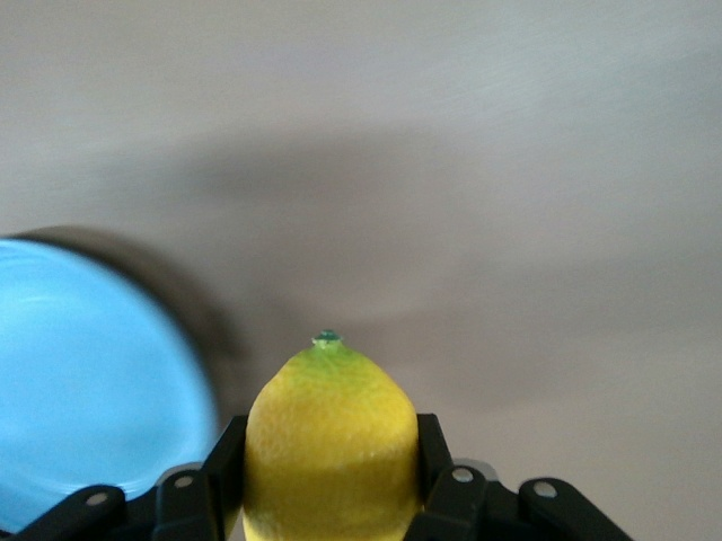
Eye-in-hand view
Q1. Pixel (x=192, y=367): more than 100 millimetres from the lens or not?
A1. Yes.

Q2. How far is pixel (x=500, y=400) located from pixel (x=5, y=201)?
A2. About 290 millimetres.

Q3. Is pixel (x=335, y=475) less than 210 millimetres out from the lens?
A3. Yes.

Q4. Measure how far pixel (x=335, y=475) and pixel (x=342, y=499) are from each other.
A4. About 7 millimetres.

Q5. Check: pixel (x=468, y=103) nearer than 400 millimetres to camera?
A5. Yes.

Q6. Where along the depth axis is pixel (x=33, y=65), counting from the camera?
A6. About 209 millimetres.

